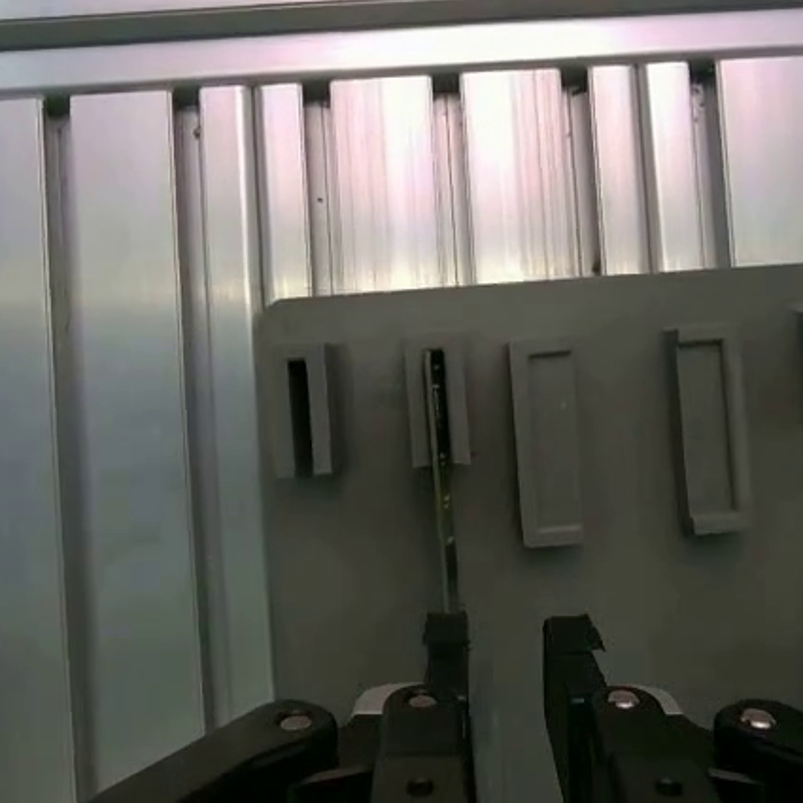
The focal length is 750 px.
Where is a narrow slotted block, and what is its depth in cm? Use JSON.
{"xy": [541, 363], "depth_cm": 21.1}
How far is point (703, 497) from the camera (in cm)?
21.0
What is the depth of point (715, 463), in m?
0.211
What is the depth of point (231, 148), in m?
0.229
